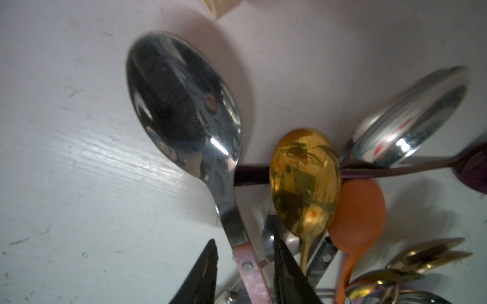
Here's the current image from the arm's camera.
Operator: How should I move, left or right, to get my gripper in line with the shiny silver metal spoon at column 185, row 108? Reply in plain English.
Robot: Looks like left.
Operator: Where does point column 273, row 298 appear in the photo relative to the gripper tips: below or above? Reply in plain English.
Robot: Point column 273, row 298 appears below the gripper tips in the photo.
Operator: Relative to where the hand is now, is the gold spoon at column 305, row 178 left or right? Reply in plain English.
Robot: Right, that's it.
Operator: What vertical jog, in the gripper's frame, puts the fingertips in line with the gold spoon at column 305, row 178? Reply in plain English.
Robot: Go 3.9cm up.
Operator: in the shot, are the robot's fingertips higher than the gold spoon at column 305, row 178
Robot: No.
